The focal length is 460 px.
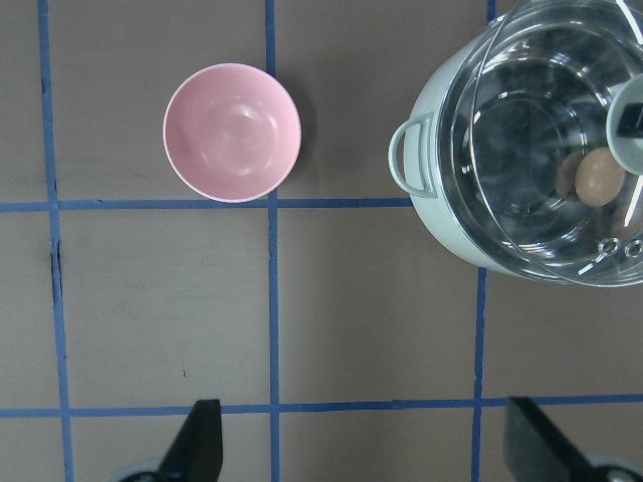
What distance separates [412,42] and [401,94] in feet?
0.19

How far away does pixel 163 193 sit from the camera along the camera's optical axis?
510 millimetres

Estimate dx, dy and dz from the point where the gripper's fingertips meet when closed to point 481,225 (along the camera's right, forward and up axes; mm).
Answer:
(123, 241, 71)

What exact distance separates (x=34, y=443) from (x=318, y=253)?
395mm

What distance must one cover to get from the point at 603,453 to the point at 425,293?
0.979 feet

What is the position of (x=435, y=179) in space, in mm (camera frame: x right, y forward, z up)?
(93, 393, 52)

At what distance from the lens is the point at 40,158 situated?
0.50m

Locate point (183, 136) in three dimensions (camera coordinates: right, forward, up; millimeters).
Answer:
(-146, 475, 106)

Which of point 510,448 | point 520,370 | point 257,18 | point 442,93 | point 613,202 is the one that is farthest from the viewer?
point 520,370

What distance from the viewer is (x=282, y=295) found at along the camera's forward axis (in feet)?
1.73

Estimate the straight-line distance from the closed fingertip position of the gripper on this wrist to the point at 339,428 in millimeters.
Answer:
417

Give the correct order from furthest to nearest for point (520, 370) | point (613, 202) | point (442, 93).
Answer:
point (520, 370) → point (613, 202) → point (442, 93)

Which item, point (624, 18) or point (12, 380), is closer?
point (624, 18)

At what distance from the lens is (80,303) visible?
0.52m

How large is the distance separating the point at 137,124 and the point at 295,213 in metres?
0.20

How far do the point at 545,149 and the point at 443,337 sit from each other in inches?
9.22

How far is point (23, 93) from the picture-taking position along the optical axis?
19.48 inches

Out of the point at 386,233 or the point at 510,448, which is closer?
the point at 510,448

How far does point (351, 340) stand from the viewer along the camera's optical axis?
0.54 meters

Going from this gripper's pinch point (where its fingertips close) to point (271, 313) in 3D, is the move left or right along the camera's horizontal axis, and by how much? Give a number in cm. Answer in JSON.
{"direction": "left", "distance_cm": 7.3}

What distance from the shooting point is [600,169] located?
0.45 metres

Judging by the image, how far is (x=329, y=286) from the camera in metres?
0.53

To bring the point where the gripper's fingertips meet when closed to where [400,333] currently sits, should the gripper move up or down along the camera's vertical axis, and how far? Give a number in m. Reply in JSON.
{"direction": "down", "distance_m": 0.050}

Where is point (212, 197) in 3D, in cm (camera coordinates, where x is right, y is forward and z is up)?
(-11.2, 45.8, 4.2)

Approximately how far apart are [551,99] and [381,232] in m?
0.22

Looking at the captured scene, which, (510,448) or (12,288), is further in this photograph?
(12,288)

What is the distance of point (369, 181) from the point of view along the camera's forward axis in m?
0.52
